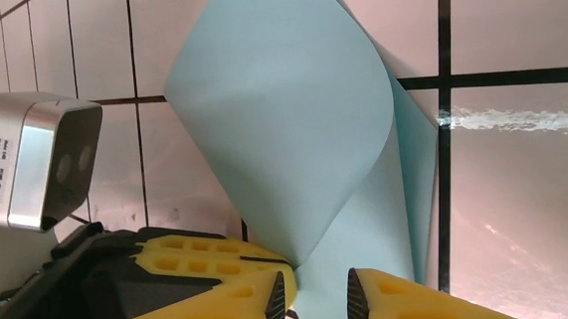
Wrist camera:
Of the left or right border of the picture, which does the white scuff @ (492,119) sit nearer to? right
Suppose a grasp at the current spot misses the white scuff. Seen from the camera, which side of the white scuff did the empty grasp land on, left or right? left
